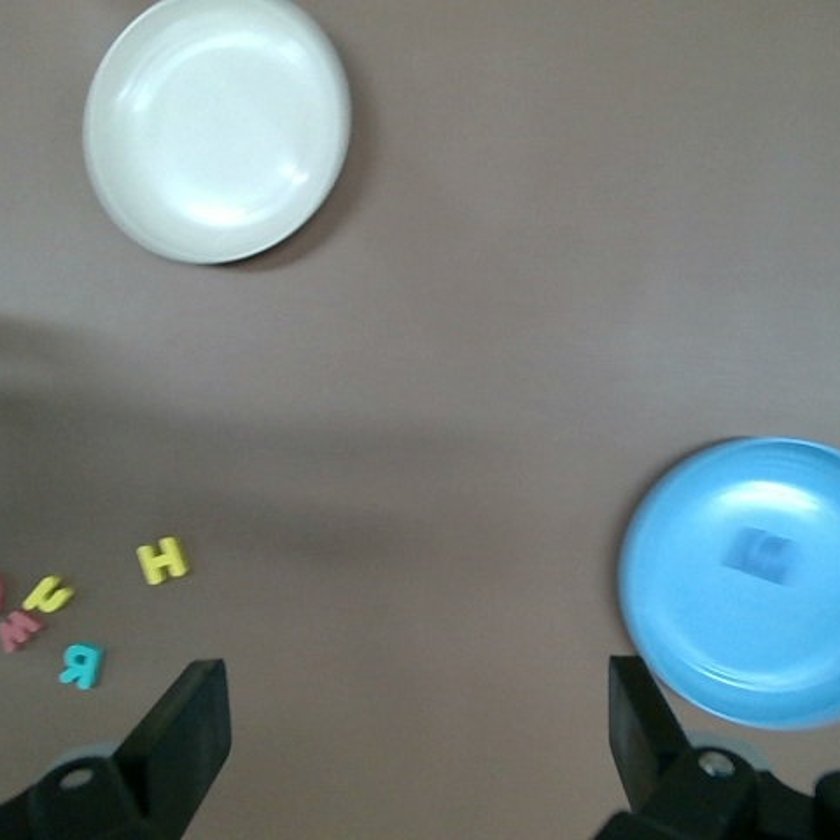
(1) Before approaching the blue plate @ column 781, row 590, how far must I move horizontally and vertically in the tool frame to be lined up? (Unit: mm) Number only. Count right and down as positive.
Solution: 235, 92
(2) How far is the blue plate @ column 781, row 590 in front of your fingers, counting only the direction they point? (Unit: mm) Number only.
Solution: 295
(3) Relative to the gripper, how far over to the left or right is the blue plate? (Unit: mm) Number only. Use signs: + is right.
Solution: 235
